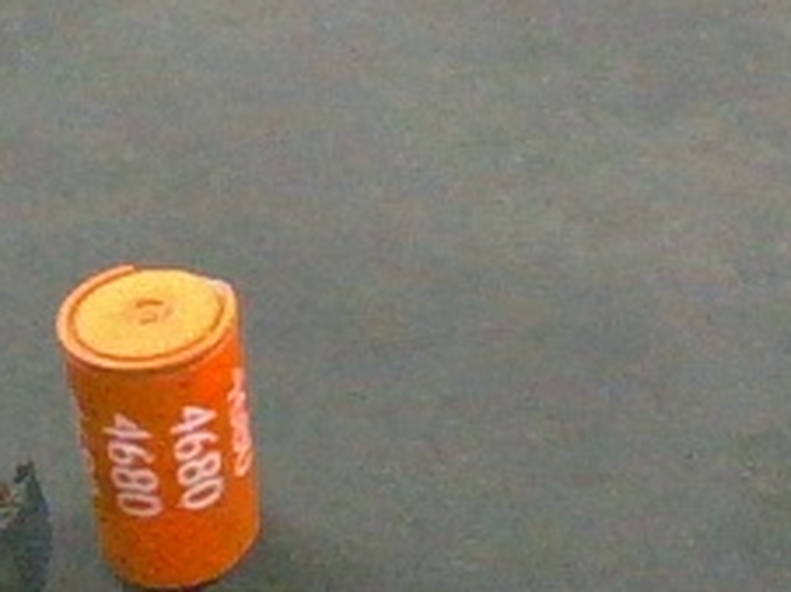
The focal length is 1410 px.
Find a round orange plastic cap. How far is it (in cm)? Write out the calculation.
Location: (138, 317)
Opposite edges: (61, 318), (229, 318)
Span in pixels = 229 - 61 = 168 px
Real span ~ 4.3 cm
Depth = focal length * real span / span in pixels = 1410 * 4.3 / 168 = 36.1 cm
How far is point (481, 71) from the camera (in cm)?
68.4
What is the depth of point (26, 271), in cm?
52.2
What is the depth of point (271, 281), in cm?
51.9
